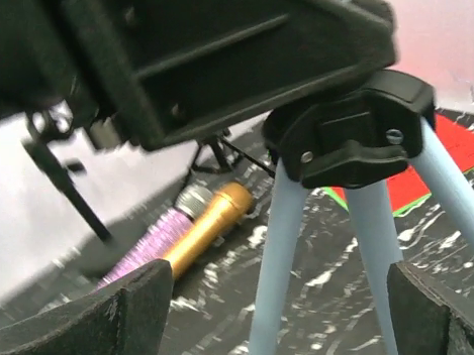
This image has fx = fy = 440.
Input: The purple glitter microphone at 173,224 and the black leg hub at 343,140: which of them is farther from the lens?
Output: the purple glitter microphone
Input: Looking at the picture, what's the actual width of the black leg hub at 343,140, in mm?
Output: roughly 31 millimetres
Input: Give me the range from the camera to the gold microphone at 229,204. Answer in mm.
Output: roughly 582 millimetres
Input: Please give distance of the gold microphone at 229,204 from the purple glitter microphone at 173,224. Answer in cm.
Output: roughly 8.0 centimetres
